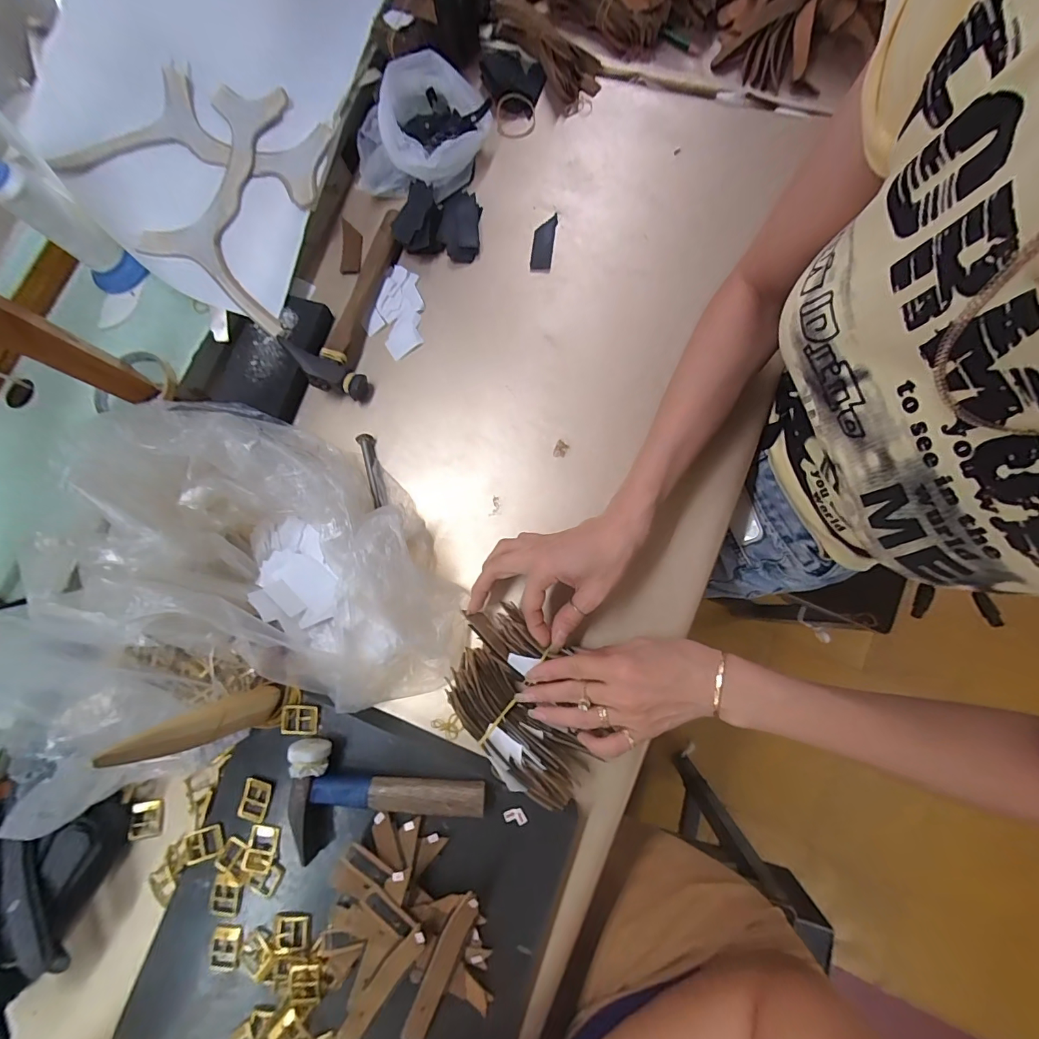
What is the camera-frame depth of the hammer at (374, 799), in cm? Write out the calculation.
Edge pixels: (293, 836), (486, 785)
Actual size across the view ≈ 16.6 cm
Apparent size = √((486 - 293)² + (836 - 785)²) = 200 px
Focal length ≈ 440 px
Distance = focal length × actual size / apparent size = 440 × 16.6 / 200 = 36.5 cm
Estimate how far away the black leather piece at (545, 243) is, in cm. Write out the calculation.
Edge pixels: (554, 213), (544, 273)
Actual size across the view ≈ 6.7 cm
Apparent size = √((554 - 544)² + (273 - 213)²) = 61 px
Distance = focal length × actual size / apparent size = 440 × 6.7 / 61 = 48.3 cm
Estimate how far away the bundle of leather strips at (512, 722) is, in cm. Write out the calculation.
Edge pixels: (471, 615), (554, 810)
Actual size across the view ≈ 18.2 cm
Apparent size = √((554 - 471)² + (810 - 615)²) = 212 px
Distance = focal length × actual size / apparent size = 440 × 18.2 / 212 = 37.8 cm
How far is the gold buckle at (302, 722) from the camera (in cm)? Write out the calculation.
Edge pixels: (280, 720), (319, 720)
Actual size across the view ≈ 3.5 cm
Apparent size = 319 - 280 = 39 px
Distance = focal length × actual size / apparent size = 440 × 3.5 / 39 = 39.5 cm
